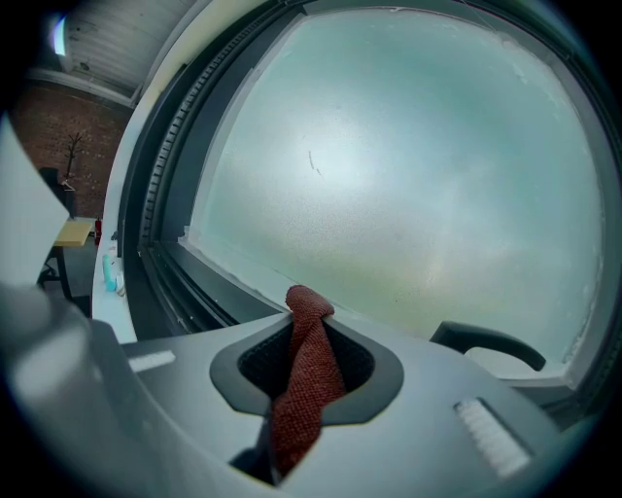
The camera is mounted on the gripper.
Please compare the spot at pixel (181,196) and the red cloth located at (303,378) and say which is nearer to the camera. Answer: Closer: the red cloth located at (303,378)
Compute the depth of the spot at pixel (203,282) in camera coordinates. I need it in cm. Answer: Close to 14.8 cm.
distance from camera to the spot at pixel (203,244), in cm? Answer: Maybe 21.5 cm.
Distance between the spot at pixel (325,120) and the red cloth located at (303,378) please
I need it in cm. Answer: About 22.9 cm, straight-line.
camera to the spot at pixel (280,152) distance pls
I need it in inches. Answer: Estimated at 6.2 in.
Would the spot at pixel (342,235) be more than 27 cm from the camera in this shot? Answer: no
